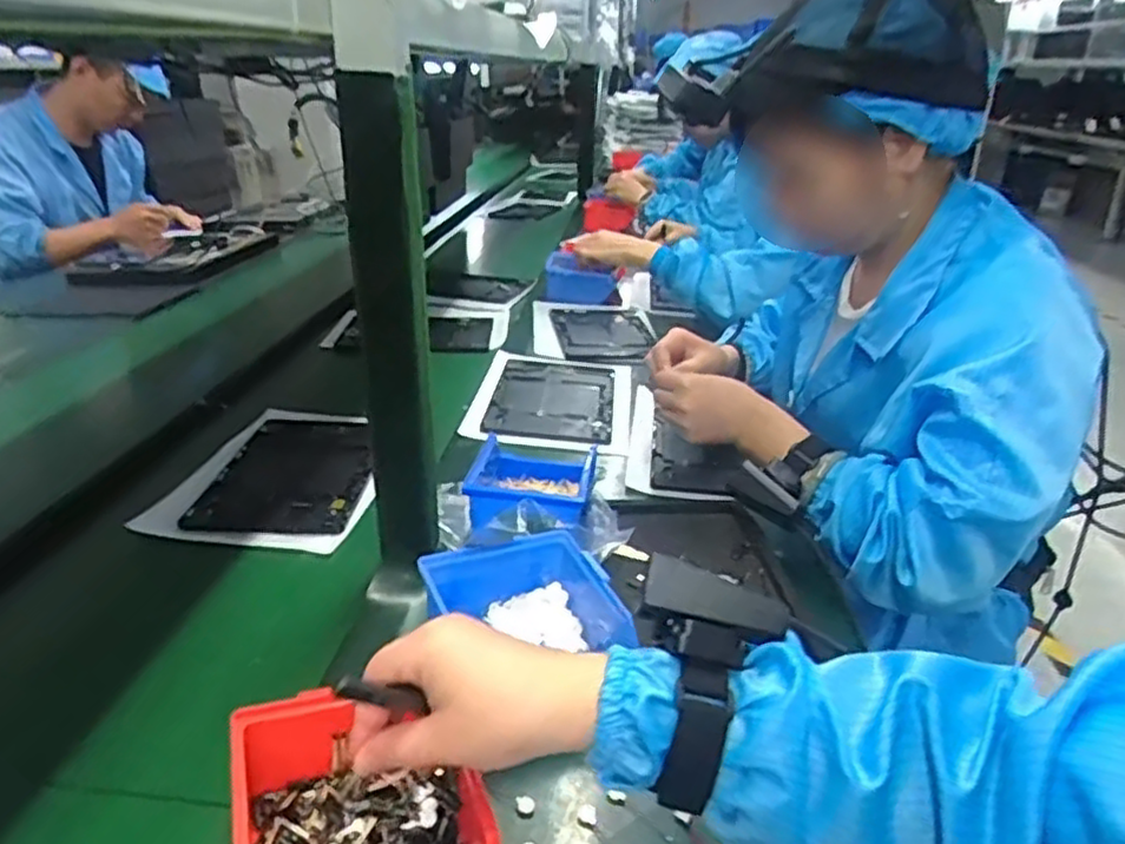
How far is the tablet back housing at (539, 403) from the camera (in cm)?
101.3
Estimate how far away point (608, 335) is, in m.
1.265
